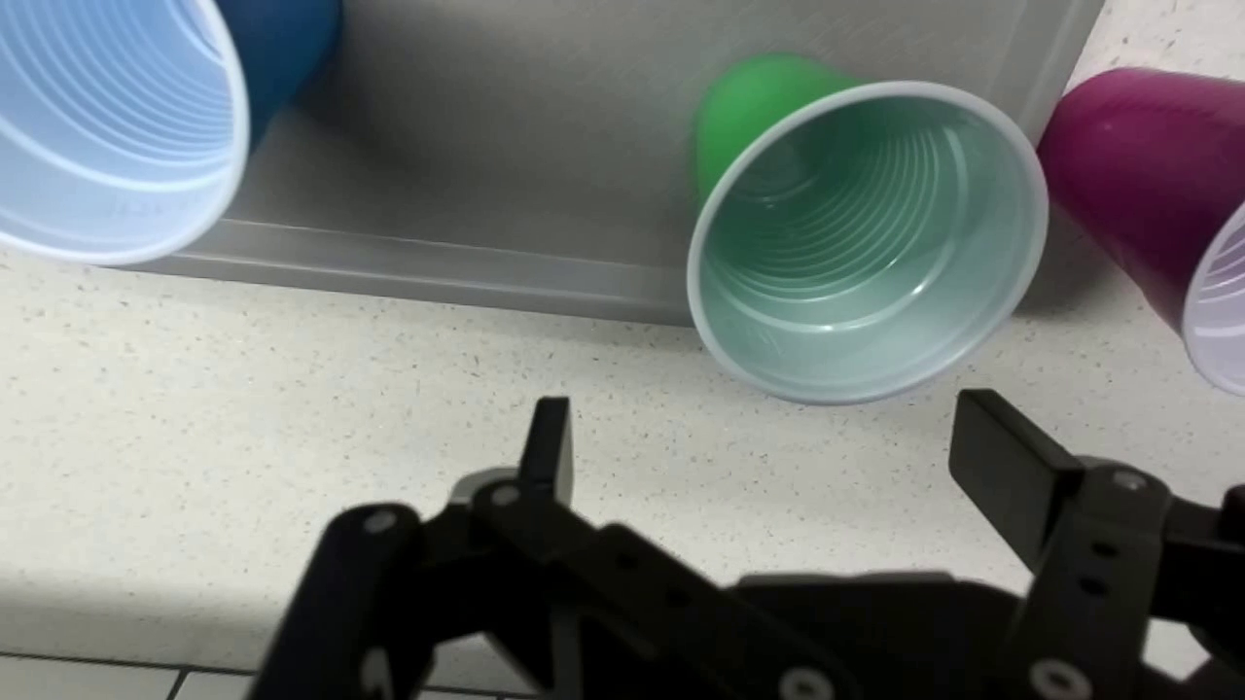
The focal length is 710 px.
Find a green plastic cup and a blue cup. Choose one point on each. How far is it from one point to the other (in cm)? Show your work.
Green plastic cup: pixel (871, 234), depth ≈ 24.7 cm
Blue cup: pixel (149, 84), depth ≈ 22.2 cm
Offset in the image plane ≈ 23.8 cm
Depth offset = 24.7 - 22.2 = 2.5 cm
Straight-line distance = √(offset in the image plane² + depth offset²) = √(23.8² + 2.5²) = 23.9 cm
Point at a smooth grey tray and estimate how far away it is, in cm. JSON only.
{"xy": [469, 178], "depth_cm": 28.8}
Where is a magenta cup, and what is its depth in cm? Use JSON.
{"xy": [1143, 142], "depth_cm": 23.6}
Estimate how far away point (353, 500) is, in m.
0.387
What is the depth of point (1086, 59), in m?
0.278
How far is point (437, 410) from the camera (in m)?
0.357
